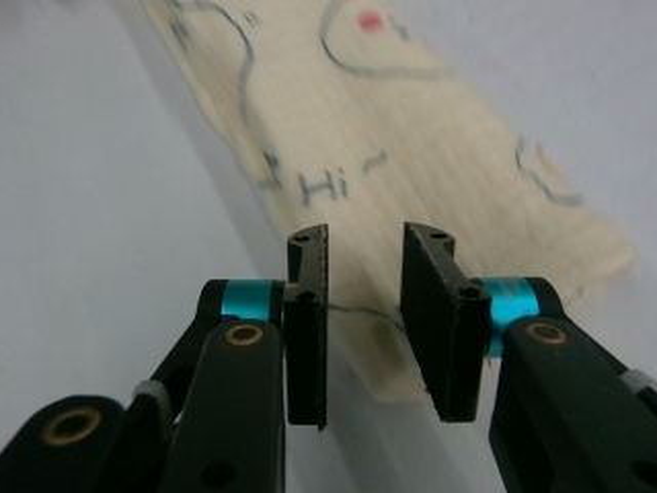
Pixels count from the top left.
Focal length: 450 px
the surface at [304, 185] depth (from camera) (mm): 135
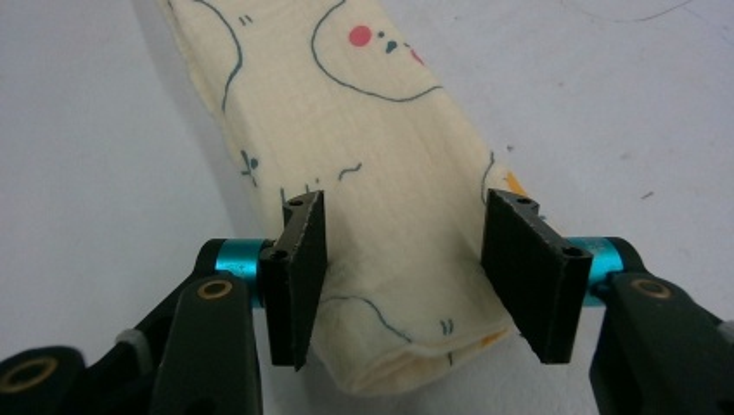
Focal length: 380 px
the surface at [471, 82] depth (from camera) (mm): 140
